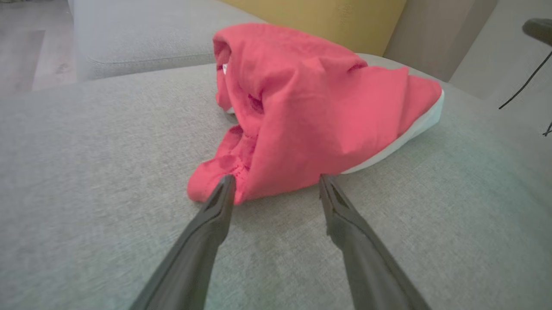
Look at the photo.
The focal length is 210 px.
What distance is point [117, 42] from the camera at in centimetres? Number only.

40

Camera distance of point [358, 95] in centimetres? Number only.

17

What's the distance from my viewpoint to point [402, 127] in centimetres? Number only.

16

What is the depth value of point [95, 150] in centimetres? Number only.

14

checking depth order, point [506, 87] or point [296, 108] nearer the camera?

point [296, 108]

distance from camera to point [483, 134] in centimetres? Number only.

26

